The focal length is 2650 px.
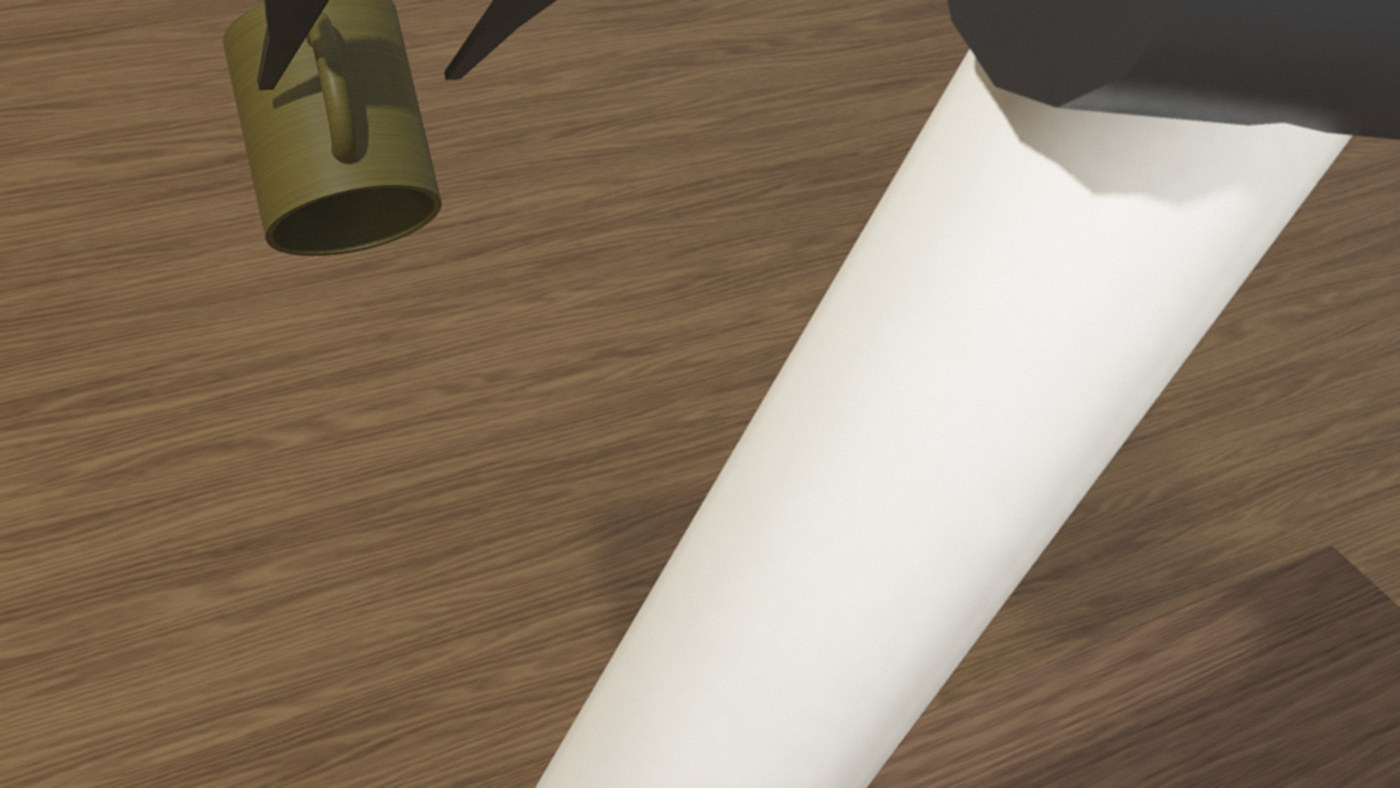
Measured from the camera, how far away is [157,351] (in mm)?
2484

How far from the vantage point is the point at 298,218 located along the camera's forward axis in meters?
1.129

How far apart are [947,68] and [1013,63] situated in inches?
114.88

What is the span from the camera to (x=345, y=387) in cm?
253.3

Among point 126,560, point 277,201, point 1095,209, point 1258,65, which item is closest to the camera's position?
point 1258,65

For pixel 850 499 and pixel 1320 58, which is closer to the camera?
pixel 1320 58

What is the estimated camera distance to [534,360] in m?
2.662

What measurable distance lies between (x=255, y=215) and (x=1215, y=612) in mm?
1572

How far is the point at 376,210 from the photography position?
1139 millimetres

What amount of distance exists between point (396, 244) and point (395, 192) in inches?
63.52

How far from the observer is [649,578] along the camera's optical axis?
8.077 ft

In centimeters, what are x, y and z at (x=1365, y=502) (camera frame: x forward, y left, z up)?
(295.5, -74.3, -12.1)

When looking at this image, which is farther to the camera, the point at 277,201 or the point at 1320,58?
the point at 277,201

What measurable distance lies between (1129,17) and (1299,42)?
0.034 meters

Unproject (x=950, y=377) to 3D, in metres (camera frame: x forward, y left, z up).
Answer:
(0.611, -0.058, 0.004)

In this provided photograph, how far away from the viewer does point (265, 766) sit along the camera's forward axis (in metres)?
2.132

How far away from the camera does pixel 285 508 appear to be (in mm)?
2375
